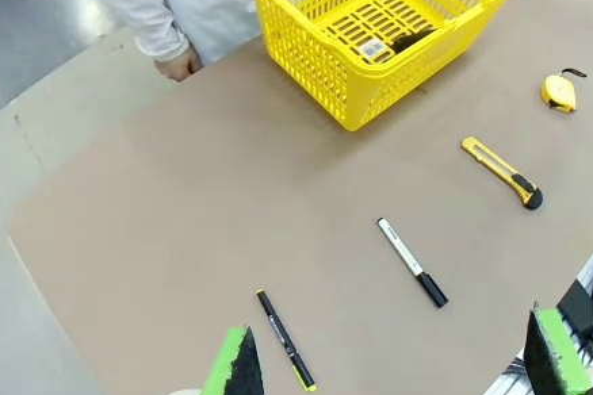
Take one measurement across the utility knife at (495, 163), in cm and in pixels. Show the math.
Real span ≈ 14.8 cm
Opposite edges: (467, 136), (540, 205)
Span in the image = √((540 − 467)² + (205 − 136)²) = 100 px
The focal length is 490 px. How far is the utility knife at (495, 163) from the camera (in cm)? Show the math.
Depth = focal length × real span / span in the image = 490 × 14.8 / 100 = 72.5 cm
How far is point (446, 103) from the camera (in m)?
0.737
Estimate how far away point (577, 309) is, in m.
0.781
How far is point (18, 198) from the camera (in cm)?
144.4
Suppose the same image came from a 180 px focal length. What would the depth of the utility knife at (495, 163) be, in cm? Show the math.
Depth = focal length × real span / span in the image = 180 × 14.8 / 100 = 26.6 cm
